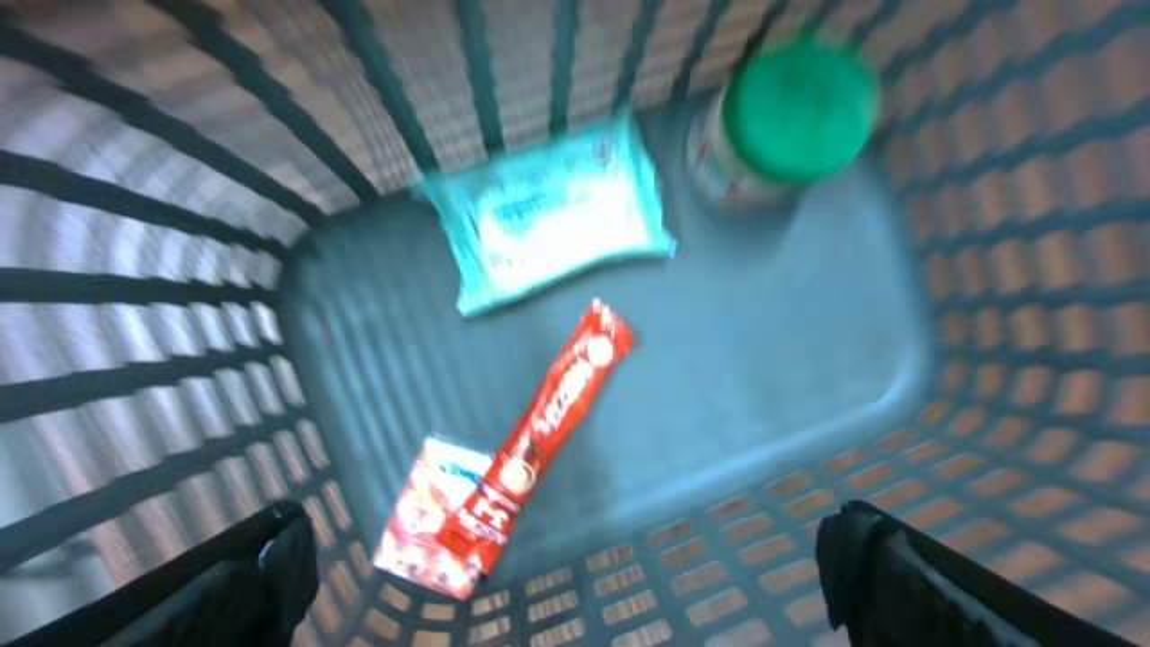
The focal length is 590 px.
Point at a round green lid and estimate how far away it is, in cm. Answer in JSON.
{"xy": [800, 105], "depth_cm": 26.4}
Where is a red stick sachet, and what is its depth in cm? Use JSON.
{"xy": [480, 522], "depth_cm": 30.7}
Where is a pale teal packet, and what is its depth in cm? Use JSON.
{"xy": [548, 212], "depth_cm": 30.7}
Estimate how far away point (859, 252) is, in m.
0.354
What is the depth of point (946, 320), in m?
0.339
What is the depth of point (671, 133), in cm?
33.9
